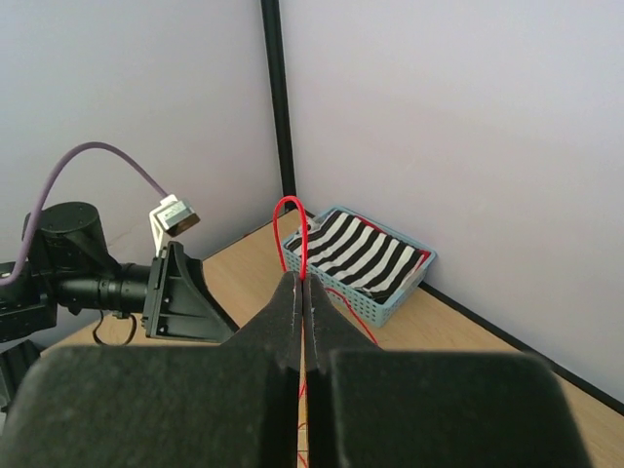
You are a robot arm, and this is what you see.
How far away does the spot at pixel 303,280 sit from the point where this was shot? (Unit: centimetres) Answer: about 13.5 centimetres
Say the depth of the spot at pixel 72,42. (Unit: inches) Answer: about 25.2 inches
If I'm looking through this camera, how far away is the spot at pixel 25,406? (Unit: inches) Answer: about 1.2 inches
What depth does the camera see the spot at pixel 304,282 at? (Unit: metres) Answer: about 0.131 metres
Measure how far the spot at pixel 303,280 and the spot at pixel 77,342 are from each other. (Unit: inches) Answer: about 34.5 inches
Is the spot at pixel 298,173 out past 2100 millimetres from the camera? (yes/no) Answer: no
